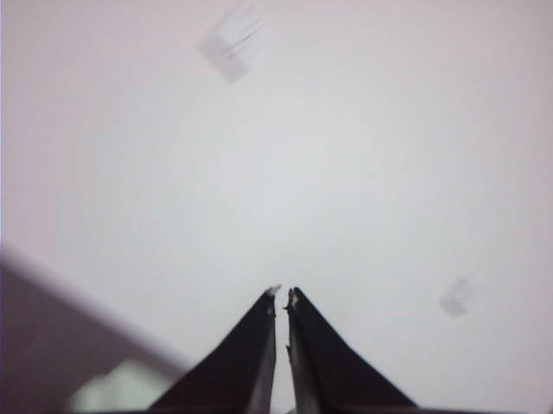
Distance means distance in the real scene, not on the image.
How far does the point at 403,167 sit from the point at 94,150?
1.806 feet

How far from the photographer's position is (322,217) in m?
0.75

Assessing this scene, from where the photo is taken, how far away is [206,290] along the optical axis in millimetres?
722

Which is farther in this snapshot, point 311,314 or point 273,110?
point 273,110

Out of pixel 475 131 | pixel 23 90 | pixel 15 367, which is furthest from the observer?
pixel 475 131

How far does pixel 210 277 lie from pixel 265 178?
20.7 centimetres

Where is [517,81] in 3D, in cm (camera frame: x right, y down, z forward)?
(46.0, -24.8, 77.5)

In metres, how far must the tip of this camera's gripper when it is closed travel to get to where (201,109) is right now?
0.59

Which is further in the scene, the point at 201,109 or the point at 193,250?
the point at 193,250

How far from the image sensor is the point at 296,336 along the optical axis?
96 mm

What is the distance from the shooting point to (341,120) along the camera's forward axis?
2.357 feet

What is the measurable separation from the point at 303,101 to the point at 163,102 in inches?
9.38

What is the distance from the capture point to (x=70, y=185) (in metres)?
0.64

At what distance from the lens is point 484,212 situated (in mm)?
810

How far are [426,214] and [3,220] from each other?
74.8 centimetres

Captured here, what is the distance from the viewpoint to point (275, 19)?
66.0cm

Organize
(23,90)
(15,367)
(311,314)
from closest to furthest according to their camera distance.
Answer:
(311,314) < (15,367) < (23,90)

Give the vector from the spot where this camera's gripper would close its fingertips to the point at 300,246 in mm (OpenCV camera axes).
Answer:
(32, 45, 626)

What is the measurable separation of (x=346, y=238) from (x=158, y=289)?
361mm

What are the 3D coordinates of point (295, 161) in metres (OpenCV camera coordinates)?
(0.022, -0.083, 0.715)

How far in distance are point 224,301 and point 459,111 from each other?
0.58m

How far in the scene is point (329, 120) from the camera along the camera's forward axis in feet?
2.34

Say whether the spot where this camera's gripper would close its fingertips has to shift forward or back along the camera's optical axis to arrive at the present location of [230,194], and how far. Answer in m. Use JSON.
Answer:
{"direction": "forward", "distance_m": 0.578}

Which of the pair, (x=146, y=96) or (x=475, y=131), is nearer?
(x=146, y=96)

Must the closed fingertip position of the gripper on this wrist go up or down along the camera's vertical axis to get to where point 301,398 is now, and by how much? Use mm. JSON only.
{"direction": "down", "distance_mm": 19}

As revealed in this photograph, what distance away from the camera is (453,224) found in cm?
80.2

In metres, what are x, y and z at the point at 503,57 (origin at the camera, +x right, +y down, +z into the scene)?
(0.426, -0.291, 0.762)
